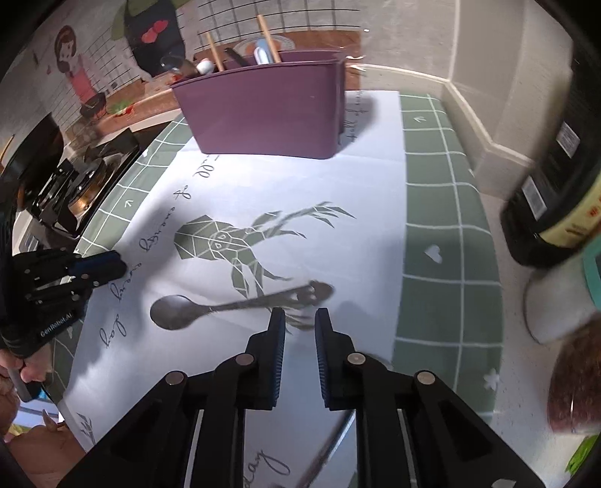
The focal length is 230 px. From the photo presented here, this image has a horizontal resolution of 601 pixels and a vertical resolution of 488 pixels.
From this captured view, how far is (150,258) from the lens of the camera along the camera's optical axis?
0.196 meters

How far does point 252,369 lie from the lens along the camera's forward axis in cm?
7.5

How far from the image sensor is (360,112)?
10.56 inches

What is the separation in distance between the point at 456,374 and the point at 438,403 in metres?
0.084

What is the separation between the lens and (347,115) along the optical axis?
270 mm

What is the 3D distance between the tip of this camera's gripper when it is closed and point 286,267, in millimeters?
54

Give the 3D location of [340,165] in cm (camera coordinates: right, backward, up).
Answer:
(4.1, -22.0, 9.1)

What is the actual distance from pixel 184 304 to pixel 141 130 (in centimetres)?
47.4

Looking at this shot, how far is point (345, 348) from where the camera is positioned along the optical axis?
0.296ft

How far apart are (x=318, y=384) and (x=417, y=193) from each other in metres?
0.178

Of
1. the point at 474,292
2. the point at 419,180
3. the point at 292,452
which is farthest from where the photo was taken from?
the point at 419,180

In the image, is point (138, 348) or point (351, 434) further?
point (138, 348)

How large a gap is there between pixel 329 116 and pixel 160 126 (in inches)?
14.86

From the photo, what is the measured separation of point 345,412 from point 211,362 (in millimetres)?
98

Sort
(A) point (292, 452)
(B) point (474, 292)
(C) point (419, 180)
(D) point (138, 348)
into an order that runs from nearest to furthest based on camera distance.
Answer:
(A) point (292, 452) → (B) point (474, 292) → (D) point (138, 348) → (C) point (419, 180)

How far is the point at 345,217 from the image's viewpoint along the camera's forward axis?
0.189 metres

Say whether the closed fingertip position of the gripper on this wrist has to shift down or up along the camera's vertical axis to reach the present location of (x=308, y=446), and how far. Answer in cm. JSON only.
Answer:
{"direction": "down", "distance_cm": 8.5}

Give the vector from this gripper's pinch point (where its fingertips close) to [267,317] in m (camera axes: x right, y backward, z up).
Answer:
(-0.023, -0.027, -0.007)

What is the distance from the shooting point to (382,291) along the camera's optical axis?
155 mm

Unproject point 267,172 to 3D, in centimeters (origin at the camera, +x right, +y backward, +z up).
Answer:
(-3.3, -23.0, 8.7)

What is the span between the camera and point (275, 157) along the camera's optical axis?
0.787 feet

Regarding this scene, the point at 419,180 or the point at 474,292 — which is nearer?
the point at 474,292

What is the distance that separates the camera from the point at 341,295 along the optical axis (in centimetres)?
15.8

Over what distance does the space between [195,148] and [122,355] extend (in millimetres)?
275

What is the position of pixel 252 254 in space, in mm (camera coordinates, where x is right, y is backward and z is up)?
(-37, -184, 0)

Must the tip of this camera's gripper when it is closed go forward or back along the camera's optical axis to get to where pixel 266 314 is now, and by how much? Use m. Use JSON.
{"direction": "forward", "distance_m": 0.028}
